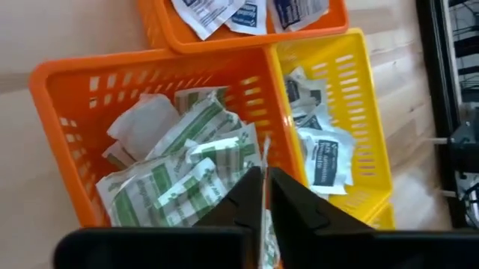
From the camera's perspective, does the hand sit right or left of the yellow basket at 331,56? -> left
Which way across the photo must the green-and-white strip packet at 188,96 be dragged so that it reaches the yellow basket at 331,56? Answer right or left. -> right
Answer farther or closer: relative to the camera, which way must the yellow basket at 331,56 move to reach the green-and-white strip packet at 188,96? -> closer
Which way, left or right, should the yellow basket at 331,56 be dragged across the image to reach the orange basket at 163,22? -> left
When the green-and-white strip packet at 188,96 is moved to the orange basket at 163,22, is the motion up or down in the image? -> up
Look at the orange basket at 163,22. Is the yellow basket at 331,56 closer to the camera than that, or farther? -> farther
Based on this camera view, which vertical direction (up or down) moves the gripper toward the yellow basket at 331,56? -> up
